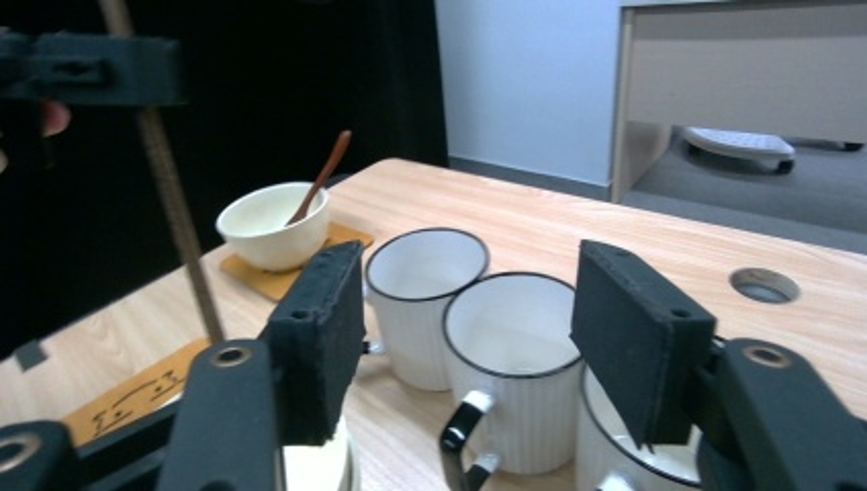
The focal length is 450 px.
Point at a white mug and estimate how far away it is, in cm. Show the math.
Pixel: (426, 264)
Endpoints: (393, 372), (439, 227)
Apparent size = sqrt((439 - 393)**2 + (372 - 227)**2) = 152 px
Actual size ~ 11.6 cm
Distance from the camera = focal length * actual size / apparent size = 450 * 11.6 / 152 = 34.3 cm
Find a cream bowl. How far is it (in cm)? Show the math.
Pixel: (275, 246)
Endpoints: (215, 227), (328, 227)
Apparent size = 328 - 215 = 113 px
Actual size ~ 11.9 cm
Distance from the camera = focal length * actual size / apparent size = 450 * 11.9 / 113 = 47.4 cm
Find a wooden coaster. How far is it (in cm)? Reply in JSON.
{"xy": [268, 281], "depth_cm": 48.6}
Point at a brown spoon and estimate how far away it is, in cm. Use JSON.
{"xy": [342, 144], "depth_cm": 53.2}
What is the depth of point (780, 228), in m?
1.406
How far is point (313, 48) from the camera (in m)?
1.319
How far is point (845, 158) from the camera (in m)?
1.694
